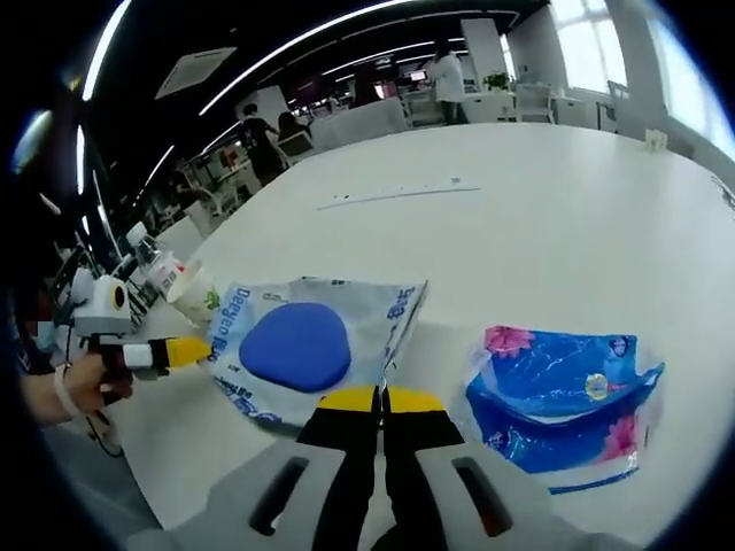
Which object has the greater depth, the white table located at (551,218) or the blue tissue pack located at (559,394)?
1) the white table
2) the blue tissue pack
1) the white table

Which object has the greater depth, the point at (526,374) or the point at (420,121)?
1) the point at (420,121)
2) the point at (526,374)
1) the point at (420,121)

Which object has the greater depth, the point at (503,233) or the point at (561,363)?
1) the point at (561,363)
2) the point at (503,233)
2) the point at (503,233)

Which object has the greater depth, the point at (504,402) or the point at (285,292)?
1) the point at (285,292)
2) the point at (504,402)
1) the point at (285,292)

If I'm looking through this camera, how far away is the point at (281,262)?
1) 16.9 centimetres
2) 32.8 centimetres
2) 32.8 centimetres

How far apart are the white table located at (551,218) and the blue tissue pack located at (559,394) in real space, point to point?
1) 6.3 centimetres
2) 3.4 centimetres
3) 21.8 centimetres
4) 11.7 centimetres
3) 21.8 centimetres

